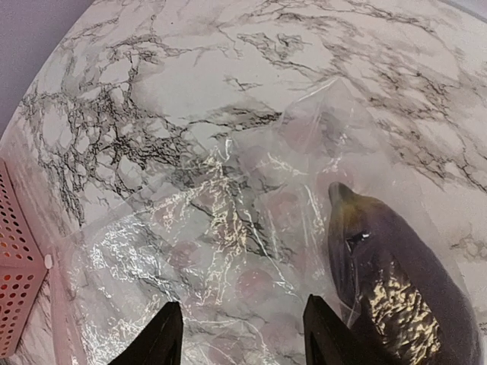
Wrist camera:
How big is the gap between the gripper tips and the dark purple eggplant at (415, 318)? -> 78 mm
